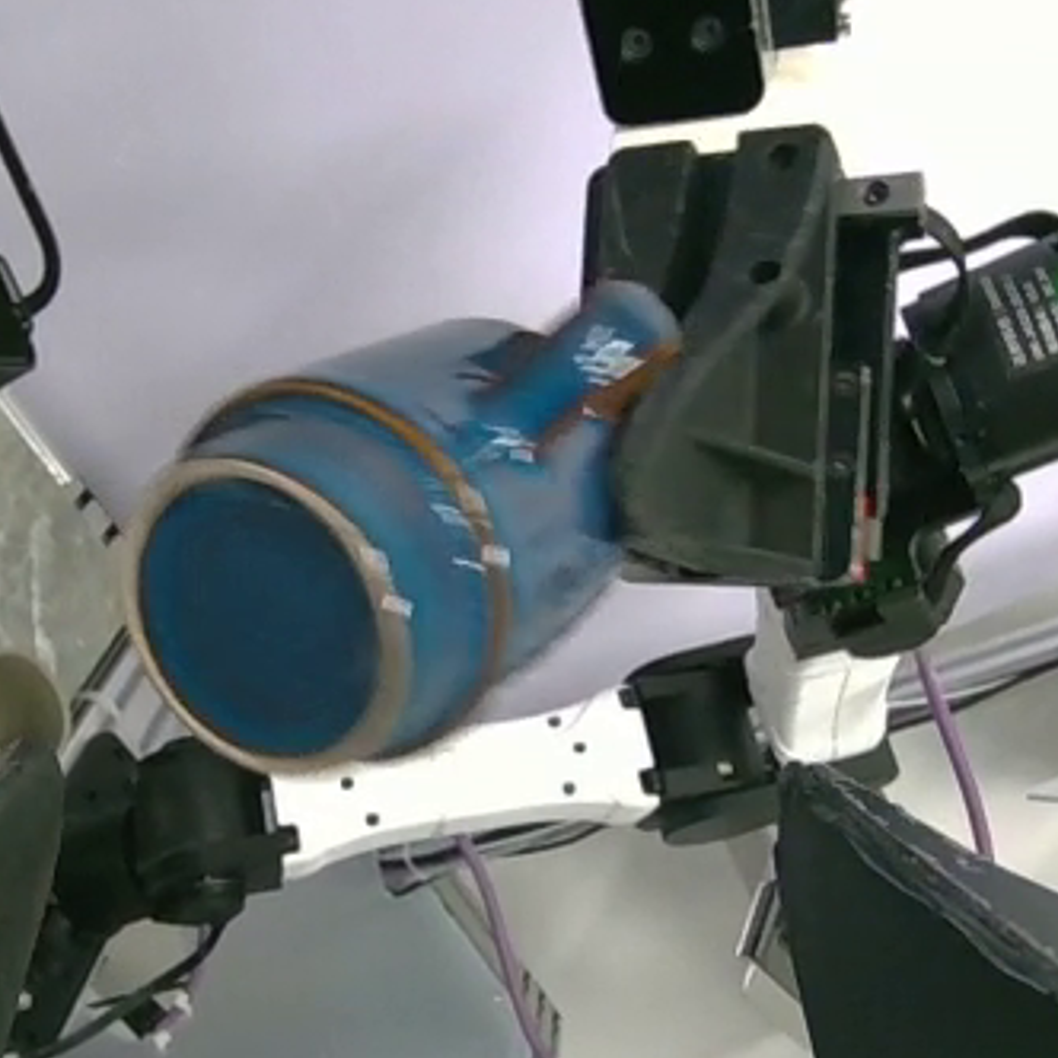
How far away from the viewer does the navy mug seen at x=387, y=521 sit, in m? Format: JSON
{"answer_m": 0.170}
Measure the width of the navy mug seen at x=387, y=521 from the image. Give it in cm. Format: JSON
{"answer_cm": 8.1}
